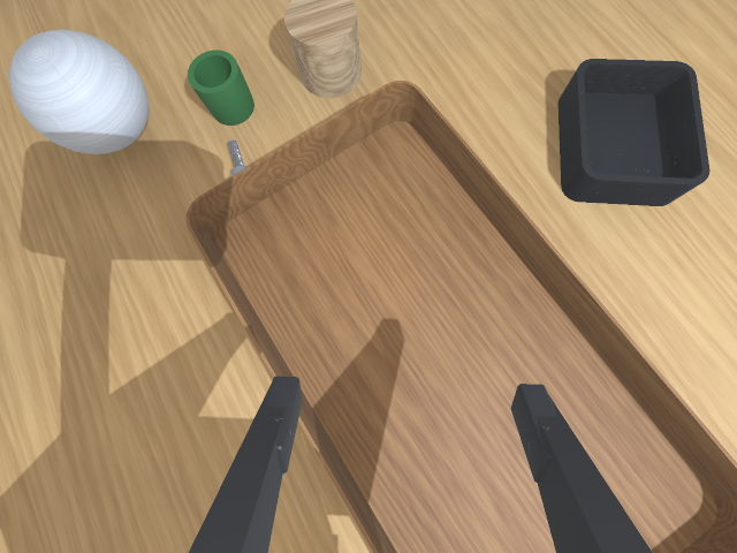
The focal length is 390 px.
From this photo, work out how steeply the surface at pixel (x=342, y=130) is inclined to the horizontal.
Roughly 90 deg
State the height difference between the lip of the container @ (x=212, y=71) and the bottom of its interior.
Roughly 29 millimetres
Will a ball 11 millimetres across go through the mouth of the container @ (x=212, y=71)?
Yes
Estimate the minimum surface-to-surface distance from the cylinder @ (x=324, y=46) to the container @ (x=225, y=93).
Roughly 34 millimetres
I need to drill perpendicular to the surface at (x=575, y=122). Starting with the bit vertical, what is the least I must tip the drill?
Roughly 88 deg
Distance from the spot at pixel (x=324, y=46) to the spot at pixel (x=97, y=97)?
Roughly 127 millimetres
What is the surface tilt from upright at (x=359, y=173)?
Roughly 90 deg
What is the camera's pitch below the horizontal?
Roughly 75 deg
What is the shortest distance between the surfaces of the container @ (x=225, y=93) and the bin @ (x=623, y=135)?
Roughly 199 millimetres
